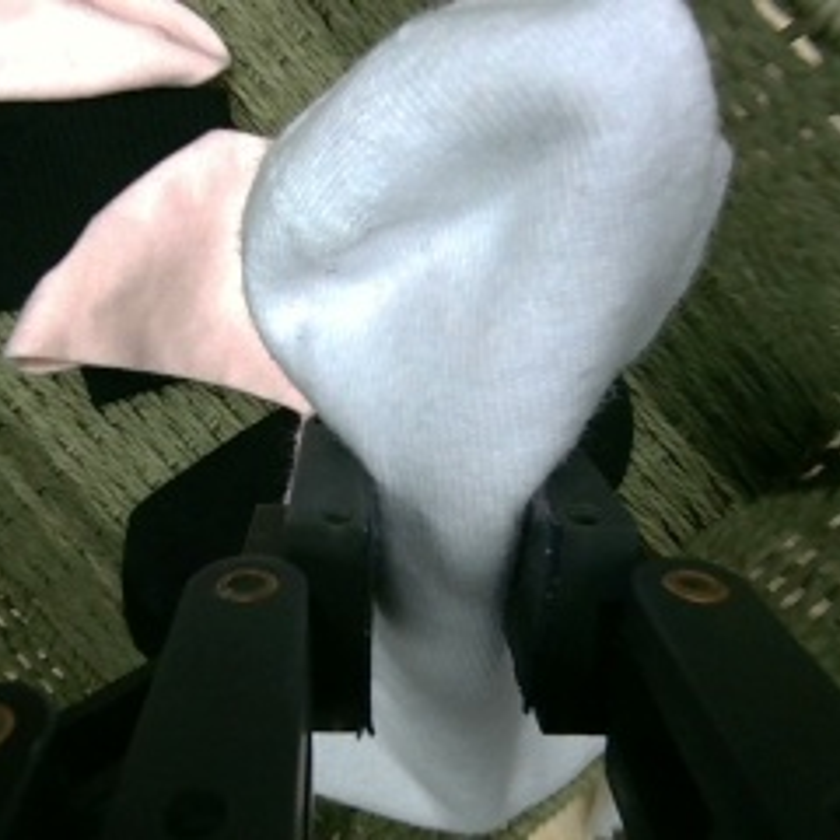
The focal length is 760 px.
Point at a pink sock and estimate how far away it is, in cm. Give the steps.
Location: (134, 306)
Edges: (160, 372), (194, 144)
Apparent size = sqrt((194 - 160)^2 + (372 - 144)^2) = 231 px
True size ≈ 7.1 cm
Depth = focal length * true size / apparent size = 760 * 7.1 / 231 = 23.4 cm
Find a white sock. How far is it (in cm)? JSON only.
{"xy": [484, 204], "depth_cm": 8.1}
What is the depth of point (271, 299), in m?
0.09
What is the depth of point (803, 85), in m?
0.15
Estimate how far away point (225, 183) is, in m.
0.23
